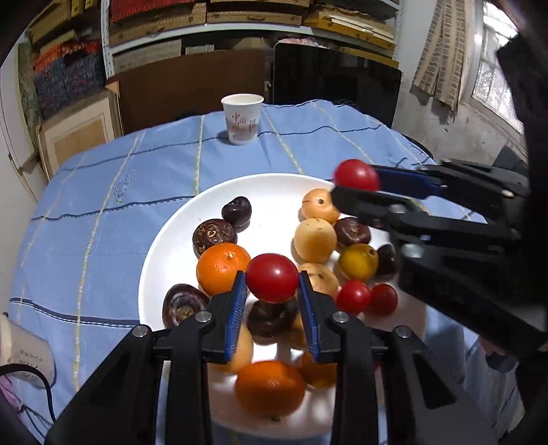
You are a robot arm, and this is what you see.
Operator: If this scene were split into depth-ordered layers for compositing, would the layer for the white paper cup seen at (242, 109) sit above the layer for the red tomato seen at (271, 274)? Return JSON.
Robot: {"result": "no"}
Operator: At a constant speed, which of the white paper cup or the red tomato seen at (271, 274) would the camera reach sooner if heading straight for it? Return JSON.
Robot: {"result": "the red tomato"}
Operator: Claim one says the red tomato seen at (271, 274) is the smaller object; claim two says the white paper cup is the smaller object. Which is right, claim two or claim one? Return JSON.
Robot: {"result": "claim one"}
Operator: If the robot must leave behind whichever item appears nearer the top of the photo, which of the white paper cup or the red tomato seen at (271, 274) does it take? Return JSON.
Robot: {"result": "the red tomato"}
Operator: Is it false that the red tomato seen at (271, 274) is smaller than the white paper cup in real life? Return JSON.
Robot: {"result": "no"}
